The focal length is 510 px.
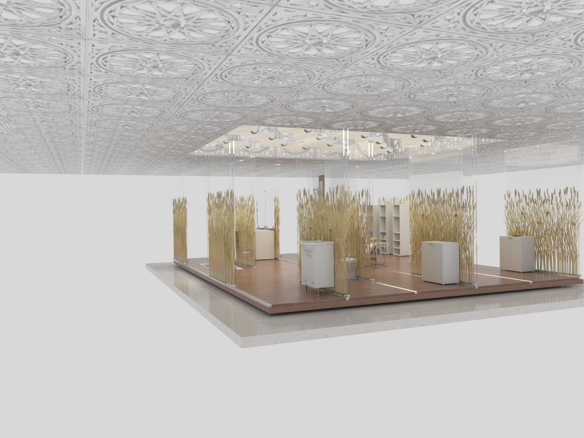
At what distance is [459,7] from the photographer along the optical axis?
3.68m

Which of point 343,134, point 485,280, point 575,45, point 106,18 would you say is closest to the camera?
point 106,18

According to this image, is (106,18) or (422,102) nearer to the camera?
(106,18)

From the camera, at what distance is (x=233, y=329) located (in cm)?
641

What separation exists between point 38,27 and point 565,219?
9.45 m

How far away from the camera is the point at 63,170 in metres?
16.9

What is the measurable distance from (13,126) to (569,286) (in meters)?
10.3

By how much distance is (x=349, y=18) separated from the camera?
387 centimetres

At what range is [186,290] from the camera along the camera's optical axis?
9.65 meters

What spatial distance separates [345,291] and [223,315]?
72.6 inches

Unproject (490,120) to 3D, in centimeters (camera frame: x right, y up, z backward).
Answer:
(330, 165, -842)

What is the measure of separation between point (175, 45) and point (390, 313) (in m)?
4.69

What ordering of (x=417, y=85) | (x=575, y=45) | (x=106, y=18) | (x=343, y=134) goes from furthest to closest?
(x=343, y=134)
(x=417, y=85)
(x=575, y=45)
(x=106, y=18)

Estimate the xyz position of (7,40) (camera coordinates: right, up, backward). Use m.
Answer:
(-2.39, 1.50, -4.25)

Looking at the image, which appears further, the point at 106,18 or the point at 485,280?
the point at 485,280

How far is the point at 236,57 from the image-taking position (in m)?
4.83

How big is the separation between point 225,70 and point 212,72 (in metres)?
0.16

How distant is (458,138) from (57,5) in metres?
7.03

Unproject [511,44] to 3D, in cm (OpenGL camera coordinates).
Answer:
(198, 157, -455)

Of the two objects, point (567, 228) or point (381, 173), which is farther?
point (381, 173)

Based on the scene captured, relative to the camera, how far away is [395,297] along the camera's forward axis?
7922 millimetres

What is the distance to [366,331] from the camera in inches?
262

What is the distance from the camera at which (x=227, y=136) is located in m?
13.5
